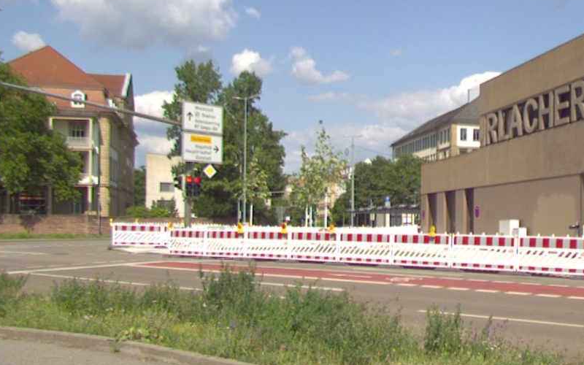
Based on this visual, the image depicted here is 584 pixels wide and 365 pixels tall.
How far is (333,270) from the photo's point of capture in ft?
70.4

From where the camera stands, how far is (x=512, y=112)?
29.2m

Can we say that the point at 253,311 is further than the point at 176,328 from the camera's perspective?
No

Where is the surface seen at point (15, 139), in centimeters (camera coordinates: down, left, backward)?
(-423, 2781, -8198)

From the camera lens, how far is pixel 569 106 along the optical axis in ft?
80.9

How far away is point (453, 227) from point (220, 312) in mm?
28812

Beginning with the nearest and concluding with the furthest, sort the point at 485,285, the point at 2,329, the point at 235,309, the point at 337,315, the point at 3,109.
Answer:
the point at 337,315 < the point at 235,309 < the point at 2,329 < the point at 485,285 < the point at 3,109

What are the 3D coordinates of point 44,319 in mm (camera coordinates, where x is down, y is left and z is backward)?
(1801, 3240, -10527)

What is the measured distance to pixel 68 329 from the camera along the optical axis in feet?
29.6

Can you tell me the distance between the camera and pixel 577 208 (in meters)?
23.5

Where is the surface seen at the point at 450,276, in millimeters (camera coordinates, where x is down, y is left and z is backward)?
(2496, -4359, -19522)

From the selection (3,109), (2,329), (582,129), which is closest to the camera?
(2,329)

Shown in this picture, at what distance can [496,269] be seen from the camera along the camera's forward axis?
1951 centimetres

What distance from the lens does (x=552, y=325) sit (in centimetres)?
982

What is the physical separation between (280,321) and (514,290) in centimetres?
738

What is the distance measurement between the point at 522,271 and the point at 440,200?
19236 millimetres

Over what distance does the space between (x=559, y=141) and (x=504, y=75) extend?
5.90m

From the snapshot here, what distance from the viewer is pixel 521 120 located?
2890cm

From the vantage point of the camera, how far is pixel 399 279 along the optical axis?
17.6 metres

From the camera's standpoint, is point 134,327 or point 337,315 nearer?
point 337,315

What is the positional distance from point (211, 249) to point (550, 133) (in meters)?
15.0

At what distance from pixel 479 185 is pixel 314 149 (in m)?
7.71
